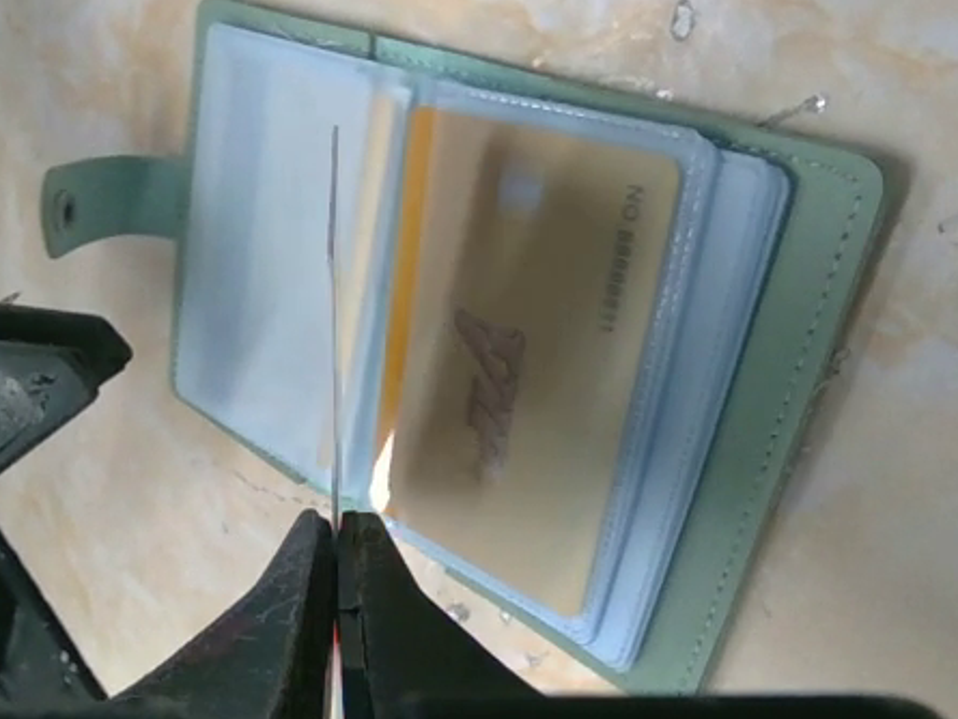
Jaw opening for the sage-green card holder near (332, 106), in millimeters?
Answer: Probably around 99mm.
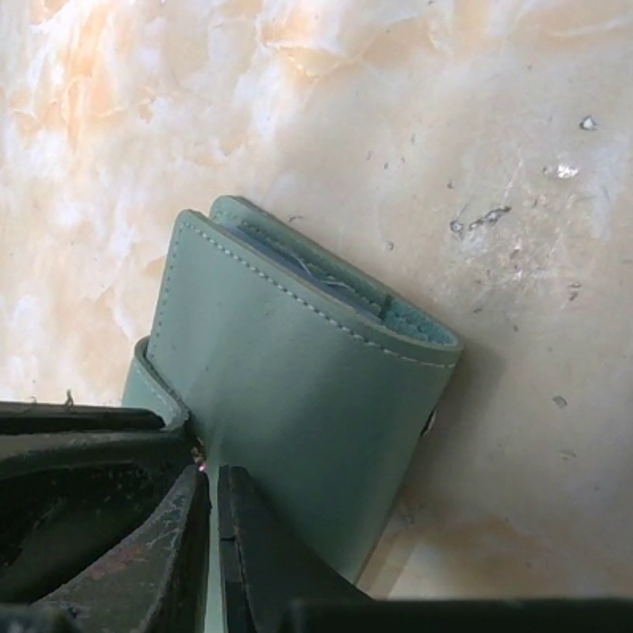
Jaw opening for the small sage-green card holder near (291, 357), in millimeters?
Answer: Probably around 50mm.
